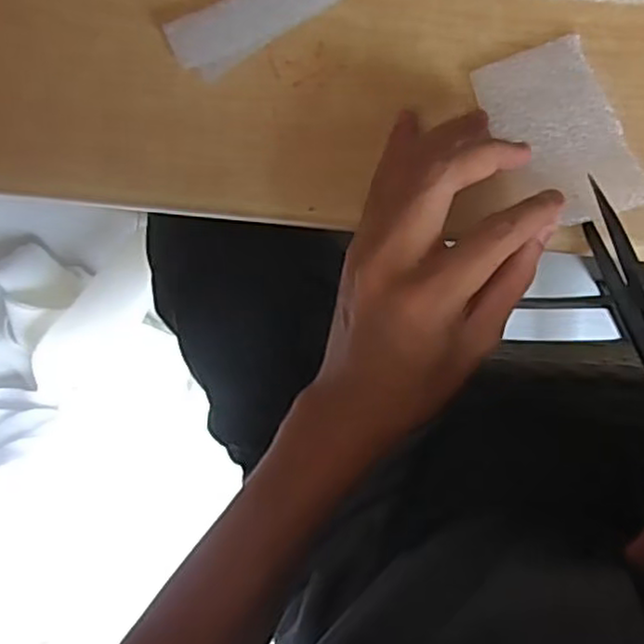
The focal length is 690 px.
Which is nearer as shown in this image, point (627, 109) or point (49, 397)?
point (627, 109)

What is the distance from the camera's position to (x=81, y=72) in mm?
347

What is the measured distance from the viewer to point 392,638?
35.6 centimetres

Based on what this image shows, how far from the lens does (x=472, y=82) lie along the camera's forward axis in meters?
0.30

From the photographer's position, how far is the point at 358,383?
0.29 m

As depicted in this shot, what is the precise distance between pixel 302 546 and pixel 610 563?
0.15m

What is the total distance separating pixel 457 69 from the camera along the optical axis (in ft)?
1.01

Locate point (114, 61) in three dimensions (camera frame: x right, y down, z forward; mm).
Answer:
(-101, -131, 344)

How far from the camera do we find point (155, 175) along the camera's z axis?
1.143 ft

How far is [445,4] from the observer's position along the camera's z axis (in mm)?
305

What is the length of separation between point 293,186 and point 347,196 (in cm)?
2.7

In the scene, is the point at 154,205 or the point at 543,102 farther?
the point at 154,205

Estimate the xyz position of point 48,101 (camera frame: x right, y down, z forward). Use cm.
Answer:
(-13.4, -11.2, 35.0)

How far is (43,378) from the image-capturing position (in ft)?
3.71

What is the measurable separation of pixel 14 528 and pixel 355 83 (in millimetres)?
1166

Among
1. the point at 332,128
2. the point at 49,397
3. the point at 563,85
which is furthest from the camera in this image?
the point at 49,397

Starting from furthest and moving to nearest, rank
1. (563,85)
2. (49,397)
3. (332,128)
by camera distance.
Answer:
1. (49,397)
2. (332,128)
3. (563,85)

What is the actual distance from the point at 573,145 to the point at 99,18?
0.24m

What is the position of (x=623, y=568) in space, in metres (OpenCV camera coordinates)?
(0.150, 0.120, 0.336)

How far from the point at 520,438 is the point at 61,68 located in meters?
0.34

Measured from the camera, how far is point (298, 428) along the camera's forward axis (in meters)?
0.33

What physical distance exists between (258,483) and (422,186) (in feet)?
0.53

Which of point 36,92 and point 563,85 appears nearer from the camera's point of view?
point 563,85
